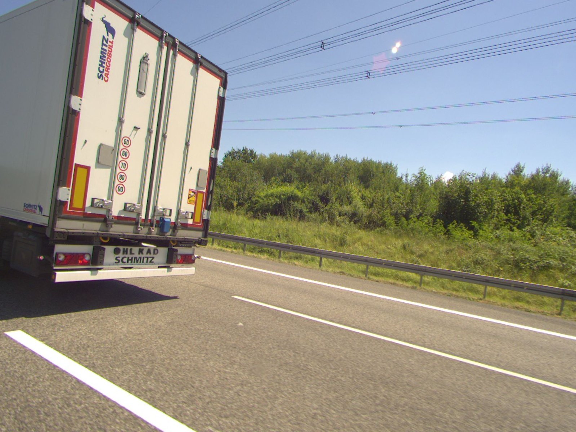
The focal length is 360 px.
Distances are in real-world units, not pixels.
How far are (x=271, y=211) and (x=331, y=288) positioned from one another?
620 inches

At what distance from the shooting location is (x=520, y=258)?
47.8ft

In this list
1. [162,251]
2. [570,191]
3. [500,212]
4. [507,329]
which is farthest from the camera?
[570,191]

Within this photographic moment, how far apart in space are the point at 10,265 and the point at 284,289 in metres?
5.24

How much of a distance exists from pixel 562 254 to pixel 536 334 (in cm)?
968

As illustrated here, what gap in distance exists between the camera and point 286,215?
77.6ft

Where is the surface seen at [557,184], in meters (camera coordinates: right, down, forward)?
(26.25, -2.98, 34.48)

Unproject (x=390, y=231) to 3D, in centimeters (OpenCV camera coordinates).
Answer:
(548, 79, 1902)

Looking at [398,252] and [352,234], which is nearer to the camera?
[398,252]

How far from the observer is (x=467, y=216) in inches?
825

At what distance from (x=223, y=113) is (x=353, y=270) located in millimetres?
11393

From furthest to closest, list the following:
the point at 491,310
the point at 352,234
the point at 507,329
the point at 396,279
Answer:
the point at 352,234
the point at 396,279
the point at 491,310
the point at 507,329

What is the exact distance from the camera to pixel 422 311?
795 centimetres

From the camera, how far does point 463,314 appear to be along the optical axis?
8.59m

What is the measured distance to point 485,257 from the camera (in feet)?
48.1

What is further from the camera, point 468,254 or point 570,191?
point 570,191

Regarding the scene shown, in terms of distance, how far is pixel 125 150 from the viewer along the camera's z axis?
12.5ft

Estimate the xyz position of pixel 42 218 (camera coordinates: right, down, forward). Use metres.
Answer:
(-3.03, 0.03, 4.41)

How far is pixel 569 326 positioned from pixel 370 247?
925cm

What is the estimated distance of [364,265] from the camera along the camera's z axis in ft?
50.9

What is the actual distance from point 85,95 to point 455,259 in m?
15.1

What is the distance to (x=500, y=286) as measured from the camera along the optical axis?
35.7 ft

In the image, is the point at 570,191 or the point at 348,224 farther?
the point at 570,191
